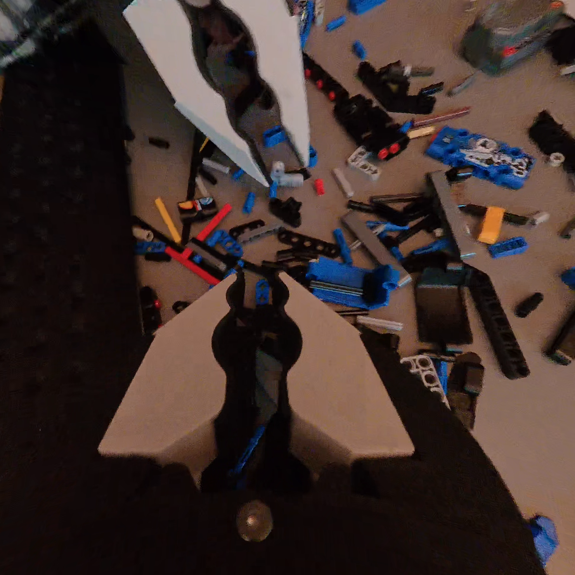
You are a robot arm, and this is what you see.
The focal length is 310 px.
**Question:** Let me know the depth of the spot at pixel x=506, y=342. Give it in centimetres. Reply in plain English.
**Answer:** Along the camera's viewing axis, the spot at pixel x=506, y=342 is 16 cm out.

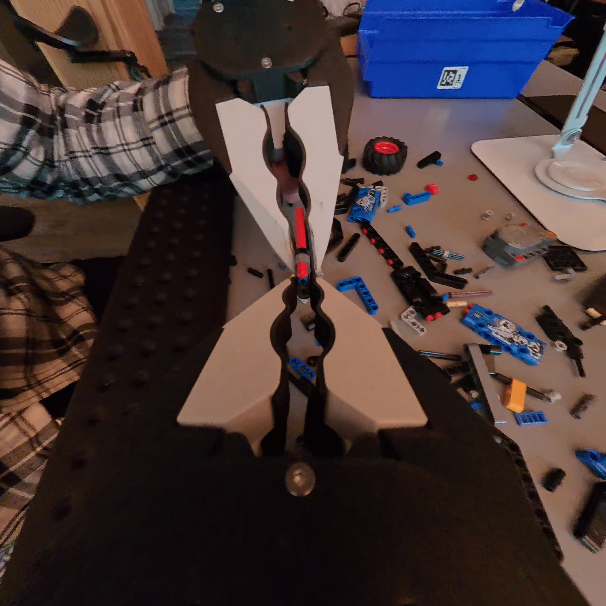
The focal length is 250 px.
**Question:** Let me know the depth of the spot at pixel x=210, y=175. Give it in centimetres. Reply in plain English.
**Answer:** Along the camera's viewing axis, the spot at pixel x=210, y=175 is 30 cm out.

